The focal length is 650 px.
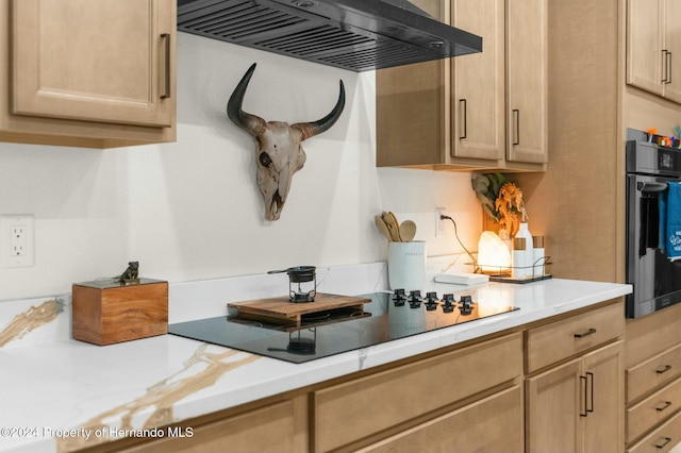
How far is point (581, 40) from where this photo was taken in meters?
2.78

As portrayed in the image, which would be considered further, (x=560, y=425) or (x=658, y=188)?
(x=658, y=188)

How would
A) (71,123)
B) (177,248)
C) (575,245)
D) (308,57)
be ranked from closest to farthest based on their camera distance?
(71,123) → (177,248) → (308,57) → (575,245)

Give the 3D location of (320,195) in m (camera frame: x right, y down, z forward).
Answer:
(-0.07, -0.11, 2.30)

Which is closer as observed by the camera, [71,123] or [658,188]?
[71,123]

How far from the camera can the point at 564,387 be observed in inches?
88.4

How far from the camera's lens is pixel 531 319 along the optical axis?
2.00m

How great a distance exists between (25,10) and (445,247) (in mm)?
2017

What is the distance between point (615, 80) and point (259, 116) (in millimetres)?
1539

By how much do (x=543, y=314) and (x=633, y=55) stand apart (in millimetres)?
1333

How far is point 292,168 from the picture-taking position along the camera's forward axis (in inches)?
83.6

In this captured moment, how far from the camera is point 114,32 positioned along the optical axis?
1.35 metres

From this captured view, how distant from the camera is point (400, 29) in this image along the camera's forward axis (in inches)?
73.6

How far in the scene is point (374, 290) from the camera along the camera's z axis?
245 cm

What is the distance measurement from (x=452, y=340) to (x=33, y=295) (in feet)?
3.47

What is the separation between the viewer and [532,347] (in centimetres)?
205

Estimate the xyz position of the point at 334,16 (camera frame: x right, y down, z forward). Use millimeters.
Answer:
(-16, -565, 1738)

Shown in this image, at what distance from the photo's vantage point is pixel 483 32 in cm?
244

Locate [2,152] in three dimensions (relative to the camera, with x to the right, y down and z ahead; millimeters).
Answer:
(-796, -174, 1523)

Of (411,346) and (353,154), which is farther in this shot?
(353,154)

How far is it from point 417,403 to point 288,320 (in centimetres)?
42

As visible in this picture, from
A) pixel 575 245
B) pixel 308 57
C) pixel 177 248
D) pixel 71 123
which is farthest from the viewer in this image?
pixel 575 245

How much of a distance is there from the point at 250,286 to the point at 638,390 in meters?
1.84
